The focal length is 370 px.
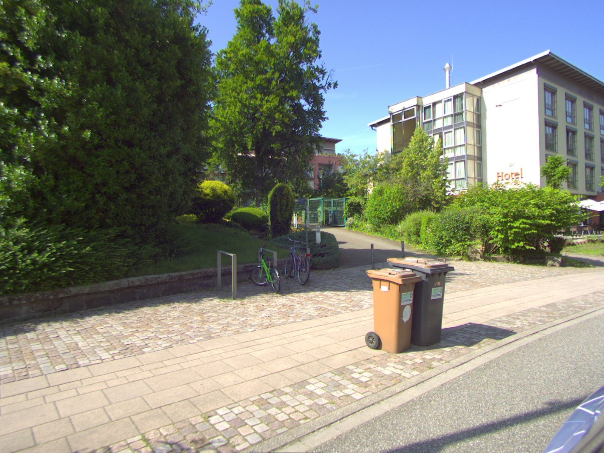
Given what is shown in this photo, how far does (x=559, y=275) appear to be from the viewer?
11466 mm

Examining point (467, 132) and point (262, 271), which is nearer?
point (262, 271)

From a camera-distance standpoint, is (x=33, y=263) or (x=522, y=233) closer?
(x=33, y=263)

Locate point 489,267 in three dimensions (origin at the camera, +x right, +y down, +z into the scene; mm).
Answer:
(6211, 1288, 12655)

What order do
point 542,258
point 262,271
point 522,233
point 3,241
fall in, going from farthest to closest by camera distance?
point 542,258 → point 522,233 → point 262,271 → point 3,241

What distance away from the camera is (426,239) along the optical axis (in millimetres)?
18141

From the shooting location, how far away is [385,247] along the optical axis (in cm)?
1799

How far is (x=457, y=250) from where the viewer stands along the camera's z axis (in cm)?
1564

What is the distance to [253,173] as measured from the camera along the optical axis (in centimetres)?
3597

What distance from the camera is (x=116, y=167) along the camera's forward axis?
7.15m

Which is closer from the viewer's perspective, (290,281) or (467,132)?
(290,281)

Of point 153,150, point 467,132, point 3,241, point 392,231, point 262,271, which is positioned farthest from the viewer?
point 467,132

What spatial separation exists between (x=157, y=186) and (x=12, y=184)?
2776mm

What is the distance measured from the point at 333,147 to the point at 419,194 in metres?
48.8

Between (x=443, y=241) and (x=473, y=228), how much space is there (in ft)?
4.04

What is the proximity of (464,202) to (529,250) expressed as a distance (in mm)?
3190

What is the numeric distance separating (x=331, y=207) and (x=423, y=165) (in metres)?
8.13

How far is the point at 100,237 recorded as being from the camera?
7085 millimetres

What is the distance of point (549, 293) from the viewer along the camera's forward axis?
8436 millimetres

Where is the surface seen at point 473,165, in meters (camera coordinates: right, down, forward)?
(16.07, -5.47, 35.65)

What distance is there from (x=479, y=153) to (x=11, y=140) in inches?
1433

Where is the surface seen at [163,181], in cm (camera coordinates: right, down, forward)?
(-310, -97, 826)

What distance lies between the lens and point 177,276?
779 centimetres
